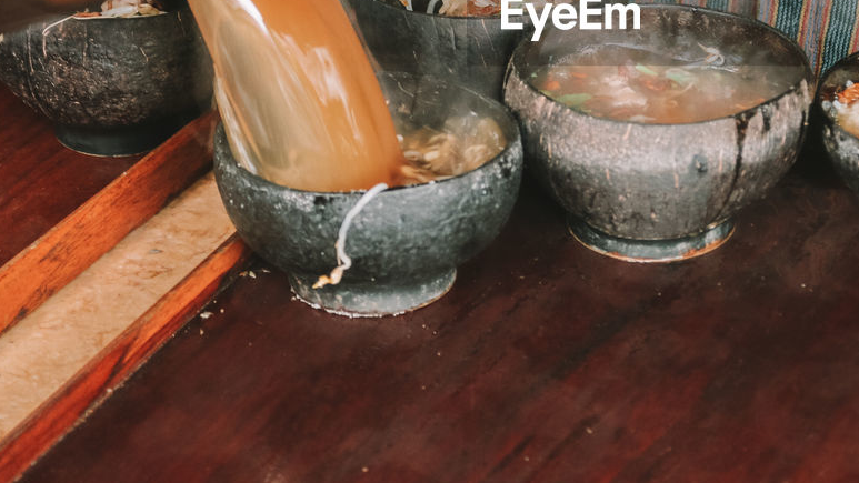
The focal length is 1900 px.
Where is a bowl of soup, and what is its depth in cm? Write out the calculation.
Pixel: (391, 218)
Edge pixels: (263, 258), (520, 147)
Apparent size = sqrt((520 - 263)^2 + (258 - 147)^2) = 280 px
Actual size: about 12.0 cm
Distance from the camera = focal length * actual size / apparent size = 1900 * 12.0 / 280 = 81.4 cm
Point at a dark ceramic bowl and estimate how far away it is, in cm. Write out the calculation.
Pixel: (660, 160)
Edge pixels: (532, 168), (808, 106)
Apparent size = sqrt((808 - 532)^2 + (168 - 106)^2) = 283 px
Actual size: about 12.7 cm
Distance from the camera = focal length * actual size / apparent size = 1900 * 12.7 / 283 = 85.3 cm
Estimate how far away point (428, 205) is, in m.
0.804
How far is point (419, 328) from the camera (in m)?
0.833
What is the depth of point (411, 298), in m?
0.842
